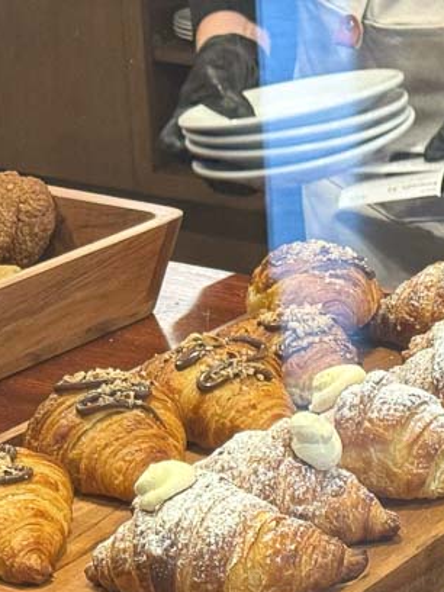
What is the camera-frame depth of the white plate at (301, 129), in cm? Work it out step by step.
Edge pixels: (192, 143), (408, 102)
True size across the line of sight: about 13.4 cm
Size in the image = sqrt((408 - 192)^2 + (143 - 102)^2) = 220 px
Focal length: about 1500 px
Depth = focal length * true size / size in the image = 1500 * 13.4 / 220 = 91.4 cm
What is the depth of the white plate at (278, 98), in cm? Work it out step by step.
Edge pixels: (179, 124), (403, 82)
True size across the line of sight: about 14.1 cm
Size in the image = sqrt((403 - 179)^2 + (124 - 82)^2) = 228 px
Depth = focal length * true size / size in the image = 1500 * 14.1 / 228 = 92.8 cm
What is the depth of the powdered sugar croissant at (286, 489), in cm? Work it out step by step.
Edge pixels: (230, 438), (400, 529)
True size across the line of sight: about 9.8 cm
Size in the image = sqrt((400 - 230)^2 + (529 - 438)^2) = 193 px
Depth = focal length * true size / size in the image = 1500 * 9.8 / 193 = 76.2 cm
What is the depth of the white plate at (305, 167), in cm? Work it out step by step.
Edge pixels: (198, 175), (414, 121)
True size across the line of sight: about 13.6 cm
Size in the image = sqrt((414 - 198)^2 + (175 - 121)^2) = 223 px
Depth = focal length * true size / size in the image = 1500 * 13.6 / 223 = 91.5 cm
